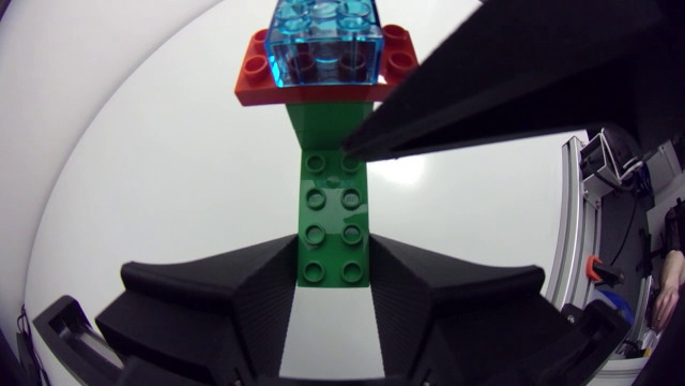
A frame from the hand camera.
### What is the distance between the camera and point (x=256, y=98)? I need it in centimeters.
6.9

### Hey, which is nearer the camera, point (x=212, y=41) or the red brick near (x=255, y=78)?
red brick near (x=255, y=78)

### Which is further into the scene, point (x=271, y=206) or point (x=201, y=113)?
point (x=201, y=113)

### Is point (x=319, y=30) or point (x=216, y=79) the nearer one?
point (x=319, y=30)

### Please report the distance between the lens and point (x=480, y=281). I need it in centimeters.
3.7

### From point (x=271, y=206), how far is the red brick near (x=255, y=78)? I need it in centimeters.
20.3

### Estimate the real-world distance between point (x=480, y=281) and point (x=201, y=113). I need it in centimeters.
37.4

